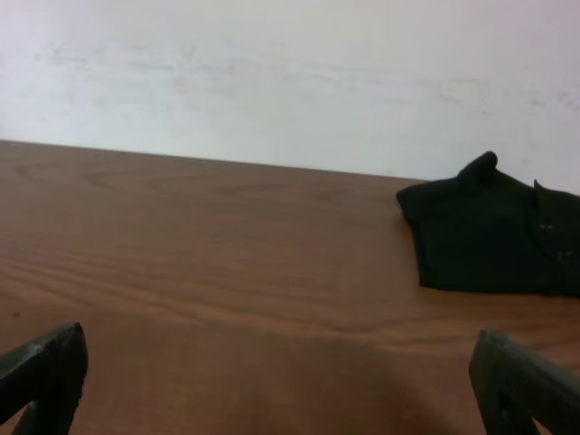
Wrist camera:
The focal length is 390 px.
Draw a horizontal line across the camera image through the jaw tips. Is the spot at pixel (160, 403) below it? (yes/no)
yes
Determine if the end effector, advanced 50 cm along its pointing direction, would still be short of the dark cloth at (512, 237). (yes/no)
no
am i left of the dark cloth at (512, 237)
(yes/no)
yes
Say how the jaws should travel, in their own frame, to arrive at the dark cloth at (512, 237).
right by 24.1 cm, down by 11.7 cm and forward by 28.9 cm
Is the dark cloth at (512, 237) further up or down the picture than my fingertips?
up
